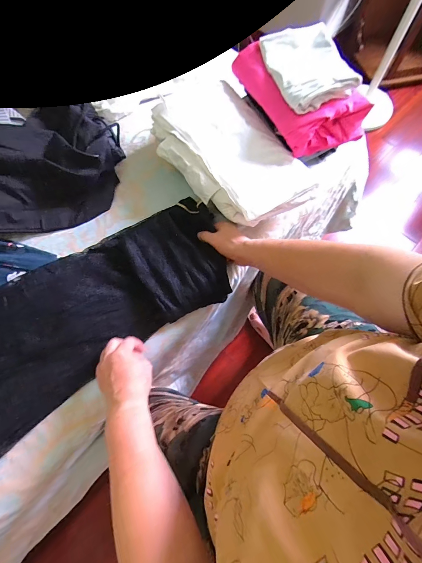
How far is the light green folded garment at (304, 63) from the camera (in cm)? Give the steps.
Edge pixels: (271, 33), (316, 109)
Real size ≈ 17.9 cm
Size in the image = √((316 - 271)² + (109 - 33)²) = 88 px
Focal length ≈ 270 px
Depth = focal length · real size / size in the image = 270 · 17.9 / 88 = 54.9 cm
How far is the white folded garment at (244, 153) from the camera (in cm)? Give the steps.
Edge pixels: (170, 94), (282, 212)
Real size ≈ 34.0 cm
Size in the image = √((282 - 170)² + (212 - 94)²) = 163 px
Depth = focal length · real size / size in the image = 270 · 34.0 / 163 = 56.3 cm
